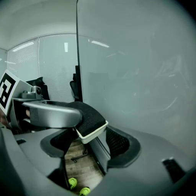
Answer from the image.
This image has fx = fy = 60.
Guess how far pixel (57, 57) is from the lens.
A. 52 inches
B. 32 inches
B
Find the depth of pixel (71, 60).
A. 81 inches
B. 38 inches
B
How far apart are pixel (57, 57) and pixel (66, 70) in real space, point to point?
A. 22 inches
B. 13 inches
C. 8 inches
B
Let me know the depth of pixel (53, 77).
A. 35 inches
B. 18 inches
A
Distance from camera to pixel (45, 74): does it exceed 20 inches?
A. No
B. Yes
B
Where along the depth axis is pixel (66, 70), counting from the camera?
A. 18 inches
B. 39 inches
B
Depth reading at pixel (111, 132)?
A. 3 inches
B. 2 inches
A
